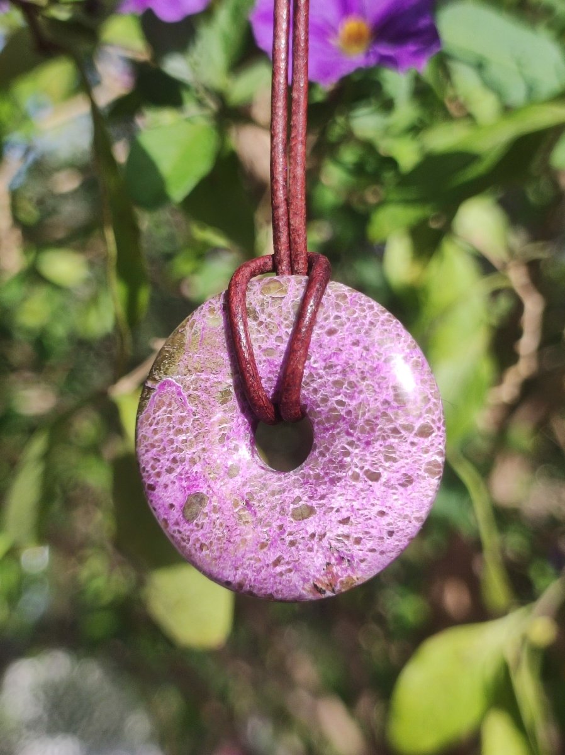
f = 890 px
What is the depth separation between the mottled purple stone near x=339, y=468 and the sunlit leaf near x=120, y=230, the farther of the two? Use a full sentence. -> The depth of the sunlit leaf near x=120, y=230 minus the depth of the mottled purple stone near x=339, y=468 comes out to 3 centimeters.
Which one is farther, camera-wise: the surface at x=417, y=199 or the surface at x=220, y=477? Use a full sentence. -> In this photo, of the surface at x=417, y=199 and the surface at x=220, y=477, the more distant one is the surface at x=417, y=199.
Along the viewing direction, how far away is the surface at x=219, y=404? Use a full sentence. -> The camera is separated from the surface at x=219, y=404 by 11 centimeters.
From where this photo was taken, how far away is the surface at x=391, y=533? Use a full sentence. -> The surface at x=391, y=533 lies at roughly 11 centimeters from the camera.
